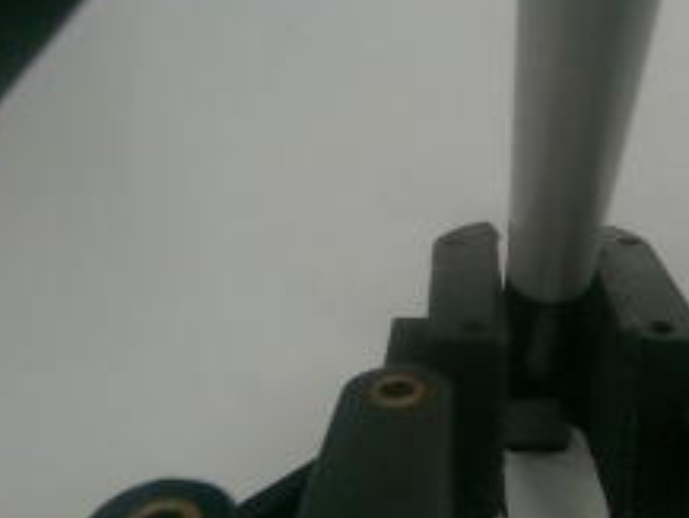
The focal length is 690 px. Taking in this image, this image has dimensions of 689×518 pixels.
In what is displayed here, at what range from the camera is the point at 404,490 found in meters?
0.058

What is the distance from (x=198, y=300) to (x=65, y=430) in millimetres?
43

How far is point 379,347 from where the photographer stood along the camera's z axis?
0.136 meters

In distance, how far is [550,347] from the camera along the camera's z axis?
0.088 m

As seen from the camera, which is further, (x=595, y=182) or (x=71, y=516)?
(x=71, y=516)

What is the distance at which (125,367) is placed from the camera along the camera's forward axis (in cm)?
17.3

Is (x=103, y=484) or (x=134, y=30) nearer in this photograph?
(x=103, y=484)

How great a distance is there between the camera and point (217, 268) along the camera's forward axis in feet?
0.559

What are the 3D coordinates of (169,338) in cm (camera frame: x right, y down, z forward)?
(-3.9, 1.8, 16.9)

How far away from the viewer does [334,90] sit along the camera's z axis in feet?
0.577

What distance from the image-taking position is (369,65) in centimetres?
17.3

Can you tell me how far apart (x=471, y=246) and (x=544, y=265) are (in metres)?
0.019

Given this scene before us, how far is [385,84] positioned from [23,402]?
0.388 ft

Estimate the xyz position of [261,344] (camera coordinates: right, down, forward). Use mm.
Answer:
(-17, 18, 153)

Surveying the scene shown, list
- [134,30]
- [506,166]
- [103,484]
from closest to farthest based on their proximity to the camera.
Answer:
1. [506,166]
2. [103,484]
3. [134,30]

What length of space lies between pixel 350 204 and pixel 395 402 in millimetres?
91

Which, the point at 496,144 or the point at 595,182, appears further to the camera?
the point at 496,144

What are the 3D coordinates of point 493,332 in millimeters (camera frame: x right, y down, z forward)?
(17, 8, 76)

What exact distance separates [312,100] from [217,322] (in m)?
0.060

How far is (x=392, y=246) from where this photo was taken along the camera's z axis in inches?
5.72

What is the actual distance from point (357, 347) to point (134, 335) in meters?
0.063

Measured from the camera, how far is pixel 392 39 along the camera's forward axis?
0.173 m

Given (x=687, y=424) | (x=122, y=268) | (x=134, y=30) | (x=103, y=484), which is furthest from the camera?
(x=134, y=30)
